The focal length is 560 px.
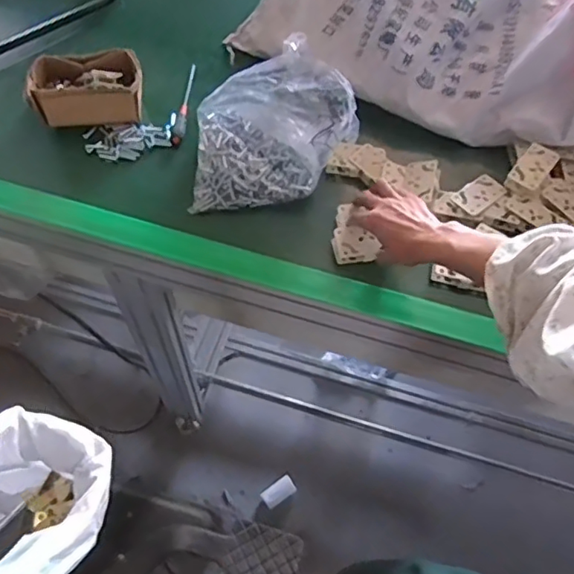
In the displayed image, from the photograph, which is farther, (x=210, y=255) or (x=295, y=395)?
(x=295, y=395)

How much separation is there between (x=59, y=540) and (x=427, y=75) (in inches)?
29.16

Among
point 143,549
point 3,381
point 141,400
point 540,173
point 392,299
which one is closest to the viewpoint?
point 392,299

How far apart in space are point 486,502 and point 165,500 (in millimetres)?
761

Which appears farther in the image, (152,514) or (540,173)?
(152,514)

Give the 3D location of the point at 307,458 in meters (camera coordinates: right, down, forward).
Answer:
(0.051, 0.425, 1.396)

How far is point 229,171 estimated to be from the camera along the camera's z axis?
0.753 metres

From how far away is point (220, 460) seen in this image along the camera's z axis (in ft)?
4.636

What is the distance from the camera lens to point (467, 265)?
0.545m

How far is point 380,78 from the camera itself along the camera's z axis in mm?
830

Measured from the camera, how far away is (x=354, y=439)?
1.448 m

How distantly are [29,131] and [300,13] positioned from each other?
45.0cm

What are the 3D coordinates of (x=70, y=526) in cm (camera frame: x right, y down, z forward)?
(-18.2, 20.1, 47.4)

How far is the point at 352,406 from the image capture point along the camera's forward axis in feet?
4.748

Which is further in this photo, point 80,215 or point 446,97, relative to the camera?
point 446,97

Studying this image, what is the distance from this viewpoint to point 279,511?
132.5 cm

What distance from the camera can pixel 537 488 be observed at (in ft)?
4.239

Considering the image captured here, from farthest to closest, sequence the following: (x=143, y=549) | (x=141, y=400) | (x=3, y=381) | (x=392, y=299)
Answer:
(x=141, y=400)
(x=3, y=381)
(x=143, y=549)
(x=392, y=299)

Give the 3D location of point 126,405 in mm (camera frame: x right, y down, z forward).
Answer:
(-423, 312, 1481)

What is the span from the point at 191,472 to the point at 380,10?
43.07 inches

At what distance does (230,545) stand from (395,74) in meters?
0.950

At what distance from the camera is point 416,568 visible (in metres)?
0.569

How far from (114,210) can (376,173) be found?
1.183 feet
